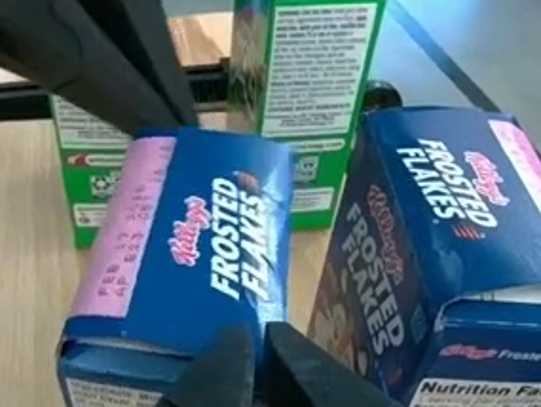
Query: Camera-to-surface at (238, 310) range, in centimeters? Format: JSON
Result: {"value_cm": 11.5}
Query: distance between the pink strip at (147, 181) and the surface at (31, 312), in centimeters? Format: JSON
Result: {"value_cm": 14.9}
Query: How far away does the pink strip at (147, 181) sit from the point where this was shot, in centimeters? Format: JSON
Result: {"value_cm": 13.7}
